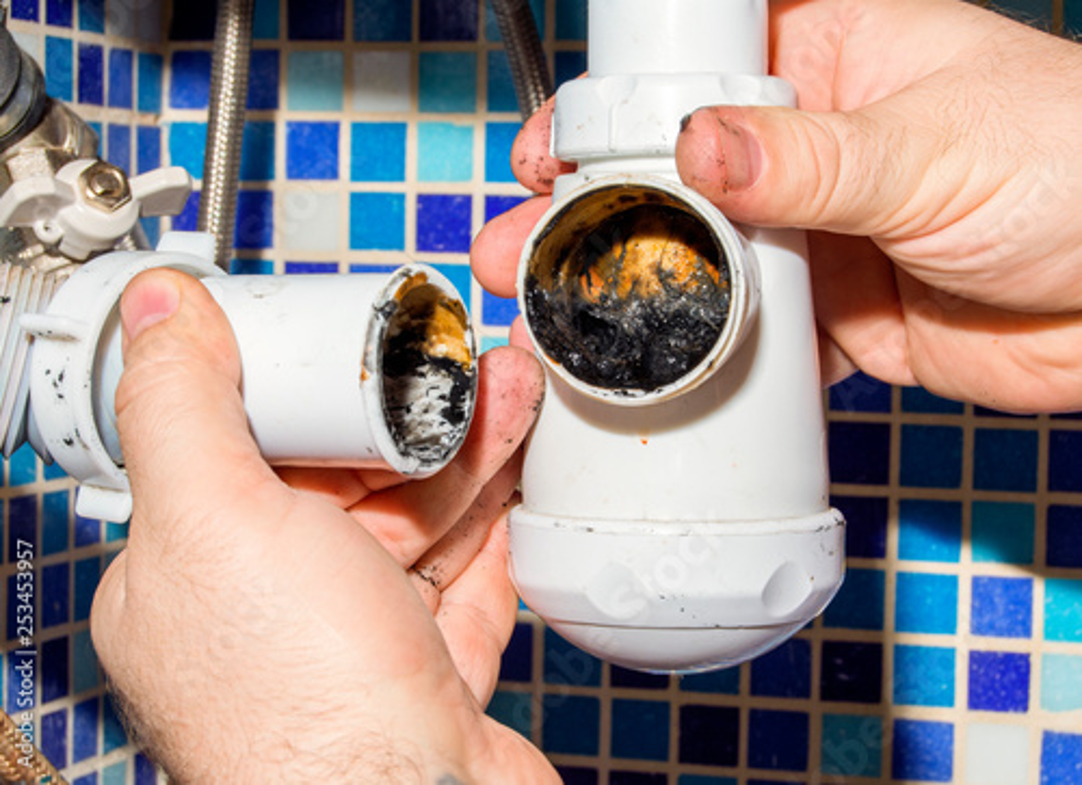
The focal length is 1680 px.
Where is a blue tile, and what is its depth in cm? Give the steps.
Pixel: (53, 669)
Endpoints: (50, 701), (55, 639)
Size in pixels = sqrt((55 - 50)^2 + (701 - 639)^2) = 62 px
True size ≈ 1.9 cm
Distance = focal length * true size / size in pixels = 1680 * 1.9 / 62 = 51.5 cm
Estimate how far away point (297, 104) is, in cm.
57.9
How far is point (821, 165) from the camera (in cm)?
36.9
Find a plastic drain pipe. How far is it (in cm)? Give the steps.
Pixel: (291, 366)
Endpoints: (31, 370), (472, 366)
Size in pixels = sqrt((472 - 31)^2 + (370 - 366)^2) = 441 px
True size ≈ 10.1 cm
Distance = focal length * true size / size in pixels = 1680 * 10.1 / 441 = 38.5 cm
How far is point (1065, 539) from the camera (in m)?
0.552
